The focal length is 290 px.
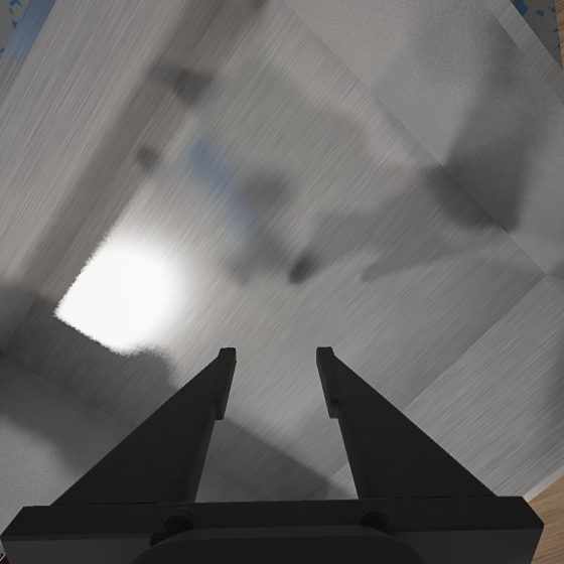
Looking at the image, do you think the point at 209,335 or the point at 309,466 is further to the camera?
the point at 309,466

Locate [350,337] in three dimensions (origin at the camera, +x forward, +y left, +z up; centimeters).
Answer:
(18.4, -4.3, -3.5)

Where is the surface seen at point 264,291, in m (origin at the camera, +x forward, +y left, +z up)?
(0.172, 0.010, -0.006)

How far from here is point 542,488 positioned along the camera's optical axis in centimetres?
12.4

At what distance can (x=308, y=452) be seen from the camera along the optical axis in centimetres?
20.8

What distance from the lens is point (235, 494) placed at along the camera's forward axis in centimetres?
20.7

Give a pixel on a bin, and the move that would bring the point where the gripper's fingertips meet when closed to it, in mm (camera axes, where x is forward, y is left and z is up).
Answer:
[279, 235], offset (39, -1, 57)

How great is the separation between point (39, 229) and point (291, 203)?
11.5 centimetres

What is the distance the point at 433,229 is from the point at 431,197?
0.057 ft

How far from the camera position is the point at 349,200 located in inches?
6.30

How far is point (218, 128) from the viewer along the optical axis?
14.7cm

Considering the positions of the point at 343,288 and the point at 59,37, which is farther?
the point at 343,288

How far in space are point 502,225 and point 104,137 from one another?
0.205m

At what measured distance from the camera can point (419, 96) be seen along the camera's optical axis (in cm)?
12.2

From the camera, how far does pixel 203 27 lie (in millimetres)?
131

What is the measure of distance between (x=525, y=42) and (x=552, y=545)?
2.628 m

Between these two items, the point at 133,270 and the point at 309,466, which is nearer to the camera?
the point at 133,270

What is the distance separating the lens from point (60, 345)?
175 mm
